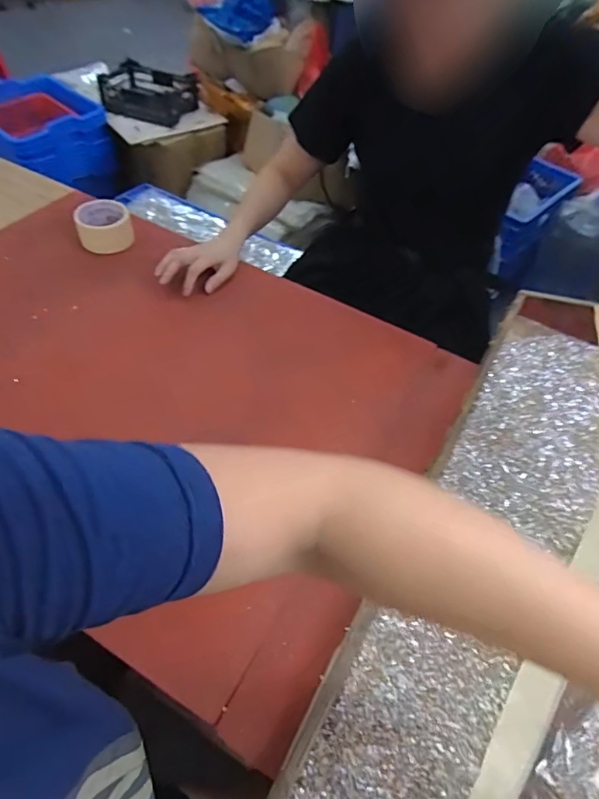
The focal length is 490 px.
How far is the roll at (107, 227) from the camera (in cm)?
88.9
